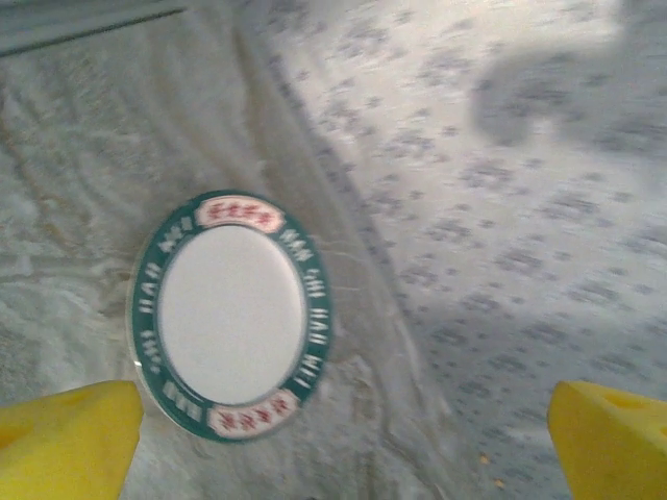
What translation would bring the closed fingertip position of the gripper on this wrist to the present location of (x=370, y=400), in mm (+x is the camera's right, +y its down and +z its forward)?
(36, 141, 387)

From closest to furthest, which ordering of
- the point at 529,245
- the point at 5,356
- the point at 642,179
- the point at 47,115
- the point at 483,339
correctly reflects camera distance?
the point at 5,356 < the point at 47,115 < the point at 642,179 < the point at 529,245 < the point at 483,339

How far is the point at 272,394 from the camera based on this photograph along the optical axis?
0.360 meters

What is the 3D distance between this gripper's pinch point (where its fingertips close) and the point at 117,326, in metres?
0.235

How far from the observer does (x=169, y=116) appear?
1.083 ft

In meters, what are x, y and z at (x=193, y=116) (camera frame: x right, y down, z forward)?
(-0.124, -0.115, 0.349)

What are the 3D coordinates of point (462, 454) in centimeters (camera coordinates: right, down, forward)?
(19.6, 32.3, 64.3)

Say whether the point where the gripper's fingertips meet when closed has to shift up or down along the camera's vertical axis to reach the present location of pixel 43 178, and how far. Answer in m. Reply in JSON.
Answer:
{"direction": "up", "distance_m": 0.080}

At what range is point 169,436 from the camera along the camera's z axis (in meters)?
0.288

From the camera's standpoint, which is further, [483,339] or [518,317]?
[483,339]

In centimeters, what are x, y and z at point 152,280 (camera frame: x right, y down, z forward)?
(-12.9, 2.1, 28.3)

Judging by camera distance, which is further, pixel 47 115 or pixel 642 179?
pixel 642 179

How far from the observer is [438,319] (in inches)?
23.09

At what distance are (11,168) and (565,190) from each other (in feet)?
1.483

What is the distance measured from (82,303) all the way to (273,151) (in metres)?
0.232

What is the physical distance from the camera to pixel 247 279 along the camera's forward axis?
0.364 meters

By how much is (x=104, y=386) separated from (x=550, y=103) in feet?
1.323

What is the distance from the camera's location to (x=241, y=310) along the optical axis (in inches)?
13.92

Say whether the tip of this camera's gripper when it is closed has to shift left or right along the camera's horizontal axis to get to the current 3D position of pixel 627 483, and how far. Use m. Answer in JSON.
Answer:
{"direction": "right", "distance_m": 0.048}

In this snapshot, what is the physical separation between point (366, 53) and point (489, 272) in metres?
0.289

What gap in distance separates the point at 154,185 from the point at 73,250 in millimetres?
77

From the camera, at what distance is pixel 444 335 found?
1.970ft

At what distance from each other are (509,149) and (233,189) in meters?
0.270

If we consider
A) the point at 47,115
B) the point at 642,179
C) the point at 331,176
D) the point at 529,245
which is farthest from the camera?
the point at 331,176

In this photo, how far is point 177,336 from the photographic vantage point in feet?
0.993

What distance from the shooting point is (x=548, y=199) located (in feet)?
1.369

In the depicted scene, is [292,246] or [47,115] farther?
[292,246]
